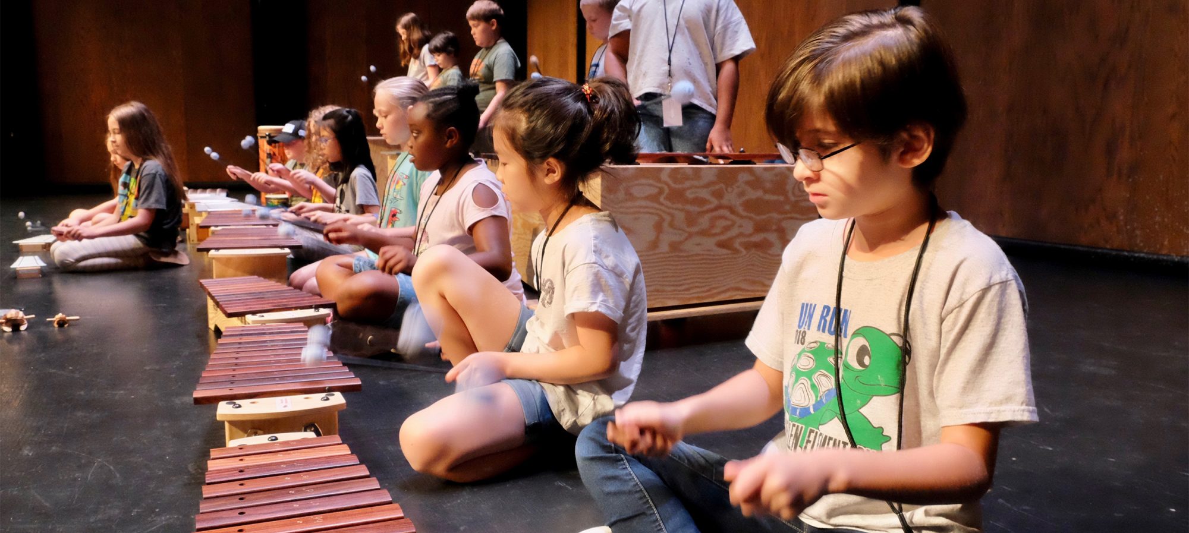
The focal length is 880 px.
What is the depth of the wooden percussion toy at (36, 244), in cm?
628.1
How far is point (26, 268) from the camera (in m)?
5.395
